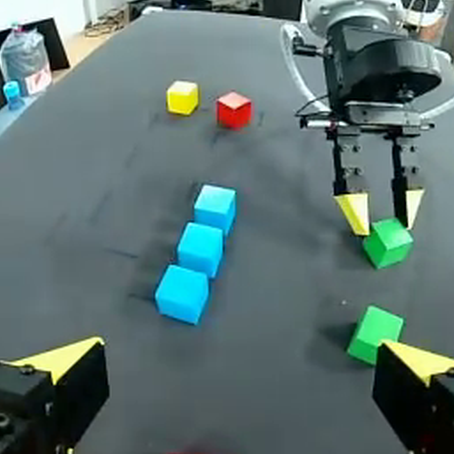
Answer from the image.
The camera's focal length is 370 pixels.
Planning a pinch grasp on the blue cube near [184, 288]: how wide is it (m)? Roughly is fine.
That'd be about 0.03 m.

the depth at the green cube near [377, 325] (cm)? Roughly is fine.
25 cm, roughly.

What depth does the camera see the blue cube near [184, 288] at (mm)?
Maybe 264 mm.

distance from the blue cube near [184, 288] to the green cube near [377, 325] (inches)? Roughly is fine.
roughly 6 in

